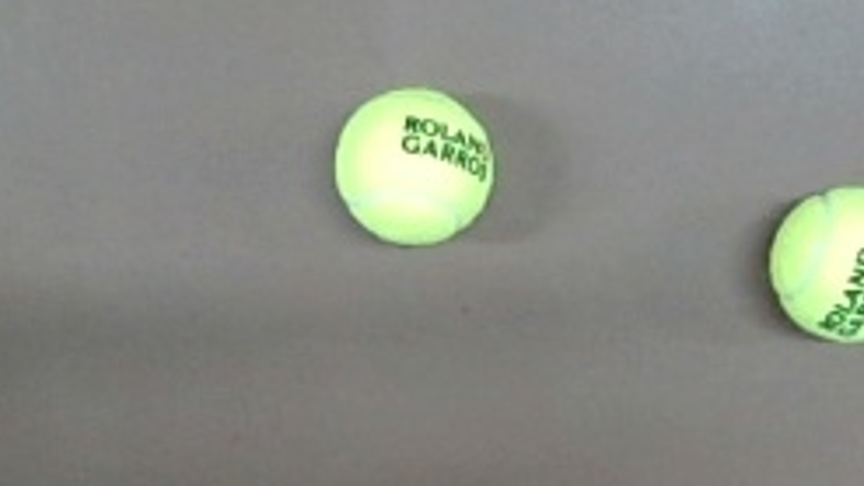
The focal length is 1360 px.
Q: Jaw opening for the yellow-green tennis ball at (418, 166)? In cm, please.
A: 6.5
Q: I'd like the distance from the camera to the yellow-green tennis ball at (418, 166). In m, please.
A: 0.569
